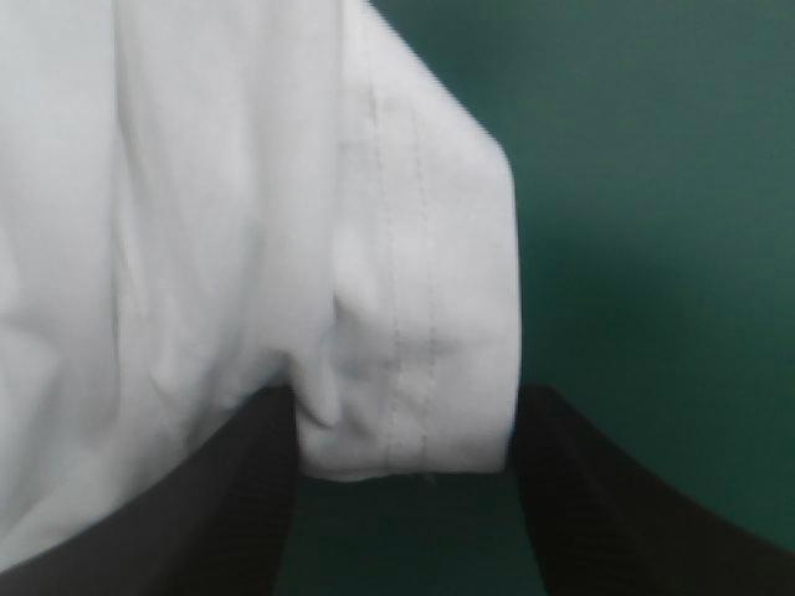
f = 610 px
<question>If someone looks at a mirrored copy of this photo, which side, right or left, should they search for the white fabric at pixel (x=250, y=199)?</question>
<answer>right</answer>
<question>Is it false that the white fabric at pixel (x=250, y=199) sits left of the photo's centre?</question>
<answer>no</answer>
